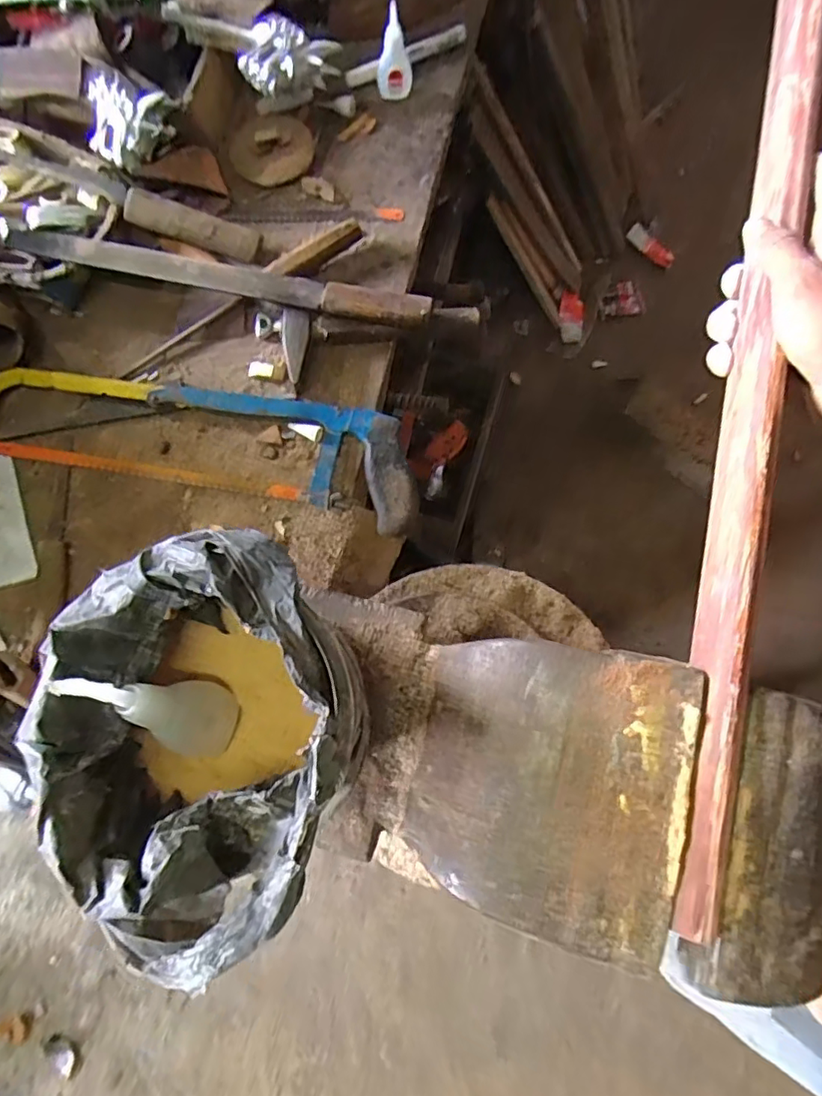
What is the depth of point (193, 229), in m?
0.562
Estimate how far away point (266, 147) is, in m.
0.606
